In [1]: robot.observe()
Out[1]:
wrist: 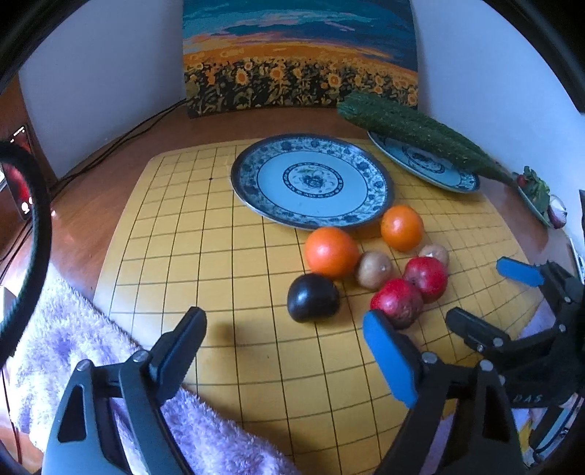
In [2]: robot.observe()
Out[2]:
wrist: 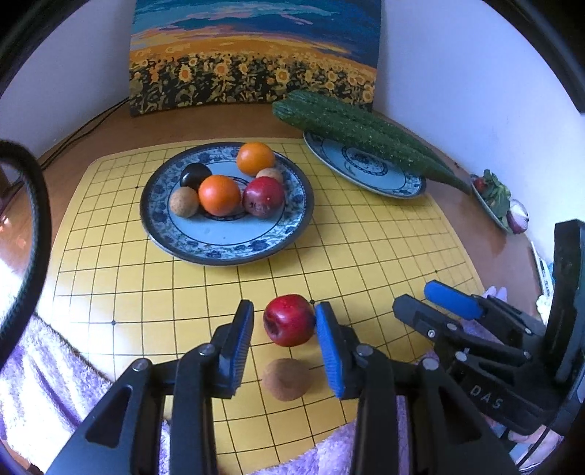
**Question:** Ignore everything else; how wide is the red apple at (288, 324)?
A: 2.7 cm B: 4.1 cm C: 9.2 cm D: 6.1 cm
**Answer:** A: 2.7 cm

